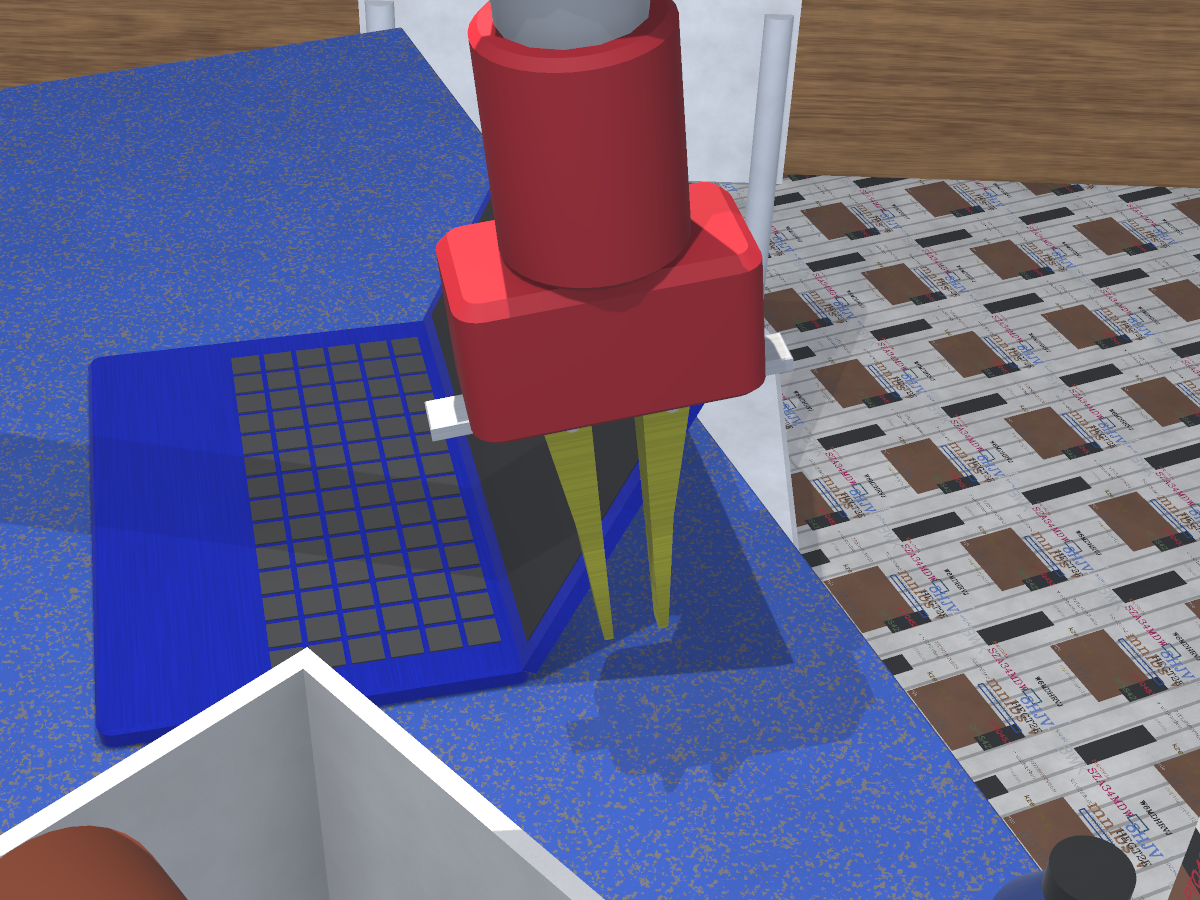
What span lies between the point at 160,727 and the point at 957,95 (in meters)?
2.405

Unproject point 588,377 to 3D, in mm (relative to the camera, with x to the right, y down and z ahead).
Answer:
(-4, -23, 549)

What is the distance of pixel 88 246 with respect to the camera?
113.0 centimetres

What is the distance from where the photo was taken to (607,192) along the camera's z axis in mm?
504

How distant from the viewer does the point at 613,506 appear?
78.6 cm

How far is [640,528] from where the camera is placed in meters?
0.928

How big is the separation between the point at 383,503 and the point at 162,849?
1.117 ft

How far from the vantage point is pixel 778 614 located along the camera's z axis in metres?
0.879

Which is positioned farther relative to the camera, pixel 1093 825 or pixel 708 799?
pixel 1093 825

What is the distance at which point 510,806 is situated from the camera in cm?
77.8

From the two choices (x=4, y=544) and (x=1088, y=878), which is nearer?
(x=1088, y=878)

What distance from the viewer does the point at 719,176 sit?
174.1cm

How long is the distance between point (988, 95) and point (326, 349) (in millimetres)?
2149

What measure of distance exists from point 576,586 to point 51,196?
576 millimetres

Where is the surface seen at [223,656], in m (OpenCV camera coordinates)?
(-0.182, 0.100, 0.828)

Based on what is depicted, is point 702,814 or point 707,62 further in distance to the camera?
point 707,62

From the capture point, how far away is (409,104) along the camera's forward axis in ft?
4.254
